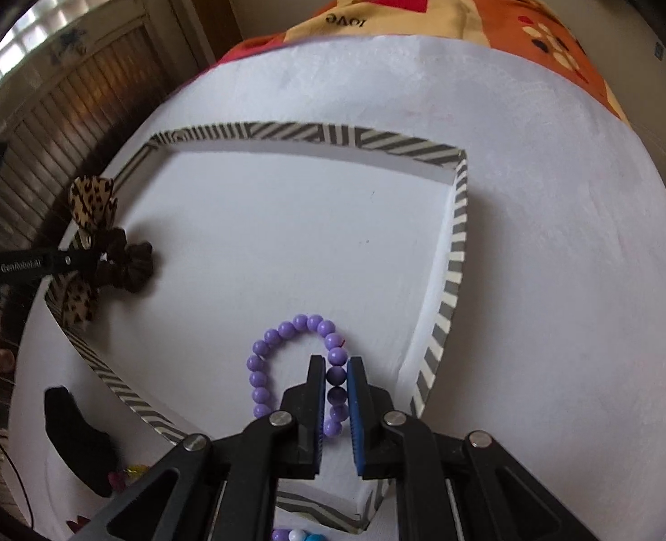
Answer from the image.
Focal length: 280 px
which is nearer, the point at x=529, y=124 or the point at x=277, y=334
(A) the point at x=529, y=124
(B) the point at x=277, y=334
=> (B)
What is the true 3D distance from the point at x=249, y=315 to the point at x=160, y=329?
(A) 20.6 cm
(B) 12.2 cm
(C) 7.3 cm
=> (C)
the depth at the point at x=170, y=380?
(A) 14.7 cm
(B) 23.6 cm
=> (A)
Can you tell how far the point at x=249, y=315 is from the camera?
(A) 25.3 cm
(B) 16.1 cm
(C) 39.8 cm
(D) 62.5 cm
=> (B)
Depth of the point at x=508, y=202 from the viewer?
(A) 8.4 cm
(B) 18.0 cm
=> (B)
